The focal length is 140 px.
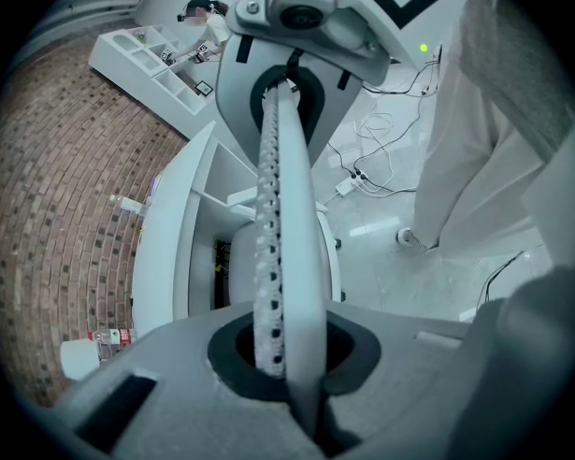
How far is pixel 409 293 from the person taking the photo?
58.0 cm

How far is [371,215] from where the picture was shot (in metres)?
0.788

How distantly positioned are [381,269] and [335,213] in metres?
0.447

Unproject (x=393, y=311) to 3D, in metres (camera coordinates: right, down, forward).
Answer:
(0.564, 0.445, 0.595)

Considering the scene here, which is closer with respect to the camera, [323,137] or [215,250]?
[323,137]

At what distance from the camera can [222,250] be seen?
1195 millimetres

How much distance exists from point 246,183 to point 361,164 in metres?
0.832

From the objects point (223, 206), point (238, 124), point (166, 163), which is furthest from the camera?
point (166, 163)

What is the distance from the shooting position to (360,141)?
3.104 feet

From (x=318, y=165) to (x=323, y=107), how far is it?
1103mm

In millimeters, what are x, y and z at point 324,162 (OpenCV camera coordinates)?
(300, -544, 1043)

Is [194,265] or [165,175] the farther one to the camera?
[194,265]

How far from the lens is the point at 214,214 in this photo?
64.3cm

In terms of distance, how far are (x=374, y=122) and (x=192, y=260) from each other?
177.3cm

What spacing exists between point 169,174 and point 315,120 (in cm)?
82.4

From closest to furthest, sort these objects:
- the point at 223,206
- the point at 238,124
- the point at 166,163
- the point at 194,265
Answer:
the point at 238,124 → the point at 223,206 → the point at 194,265 → the point at 166,163

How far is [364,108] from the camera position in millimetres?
1008

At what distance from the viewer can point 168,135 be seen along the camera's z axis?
35.87 inches

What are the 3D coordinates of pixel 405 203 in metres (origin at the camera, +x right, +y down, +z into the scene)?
(0.720, -0.158, 0.706)

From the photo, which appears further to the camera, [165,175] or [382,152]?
[382,152]

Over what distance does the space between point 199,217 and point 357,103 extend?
1762mm

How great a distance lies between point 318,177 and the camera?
40.69 inches

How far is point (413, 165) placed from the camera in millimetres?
719
